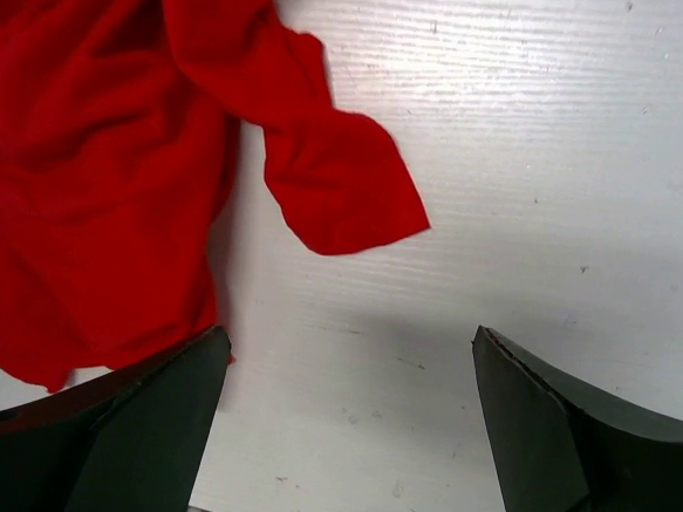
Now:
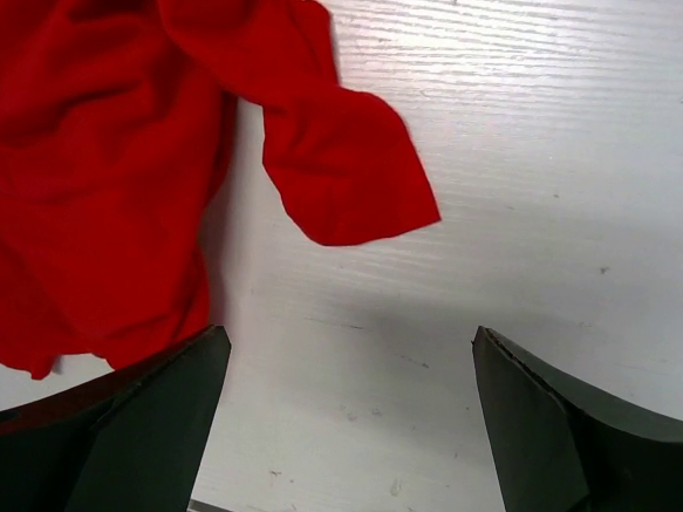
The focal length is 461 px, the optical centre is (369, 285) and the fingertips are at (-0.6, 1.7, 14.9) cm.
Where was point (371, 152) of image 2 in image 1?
[364, 167]
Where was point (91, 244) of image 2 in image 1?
[106, 259]
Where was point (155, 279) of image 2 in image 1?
[165, 289]
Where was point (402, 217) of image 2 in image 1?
[394, 225]
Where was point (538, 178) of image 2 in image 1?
[518, 186]
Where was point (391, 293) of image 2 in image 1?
[387, 299]
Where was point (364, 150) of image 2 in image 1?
[357, 165]
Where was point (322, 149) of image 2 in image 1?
[318, 164]
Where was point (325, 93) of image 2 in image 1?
[319, 114]
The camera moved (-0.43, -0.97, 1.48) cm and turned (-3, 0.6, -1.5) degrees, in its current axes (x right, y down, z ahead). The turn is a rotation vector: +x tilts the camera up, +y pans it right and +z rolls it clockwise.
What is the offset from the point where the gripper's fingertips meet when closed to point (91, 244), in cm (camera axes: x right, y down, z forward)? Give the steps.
Match in image 1: (106, 259)
Lens distortion: small
Without the rotation = (106, 259) rotated by (3, -0.6, 1.5) degrees = (99, 227)
Shift in y = 227 - 244 = -17 px
Pixels from centre = 227 - 285 = -58 px
Depth = (focal length * move down - pixels from centre * move ahead) / shift = (461 * (-0.97) - (-58) * 1.48) / (-17) = (-447.17 - (-85.84)) / (-17) = -361.33 / (-17) = 21.3 cm
Right of the camera = (x - centre x) * depth / focal length = (91 - 369) * 21.3 / 461 = -12.8 cm
Down from the camera = (y - centre y) * depth / focal length = (244 - 285) * 21.3 / 461 = -1.9 cm
Offset = (right, down, depth) - fingertips = (-12.8, -1.9, 21.3) - (-0.6, 1.7, 14.9) = (-12.2, -3.6, 6.4) cm
Between the fingers? no
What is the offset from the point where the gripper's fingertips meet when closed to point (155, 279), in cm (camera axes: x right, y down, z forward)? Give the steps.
Match in image 1: (165, 289)
Lens distortion: small
Without the rotation = (165, 289) rotated by (3, -0.6, 1.5) degrees = (159, 259)
Shift in y = 259 - 279 = -20 px
Pixels from centre = 259 - 285 = -26 px
Depth = (focal length * move down - pixels from centre * move ahead) / shift = (461 * (-0.97) - (-26) * 1.48) / (-20) = (-447.17 - (-38.48)) / (-20) = -408.69 / (-20) = 20.4 cm
Right of the camera = (x - centre x) * depth / focal length = (155 - 369) * 20.4 / 461 = -9.5 cm
Down from the camera = (y - centre y) * depth / focal length = (279 - 285) * 20.4 / 461 = -0.3 cm
Offset = (right, down, depth) - fingertips = (-9.5, -0.3, 20.4) - (-0.6, 1.7, 14.9) = (-8.9, -2.0, 5.5) cm
Between the fingers? no
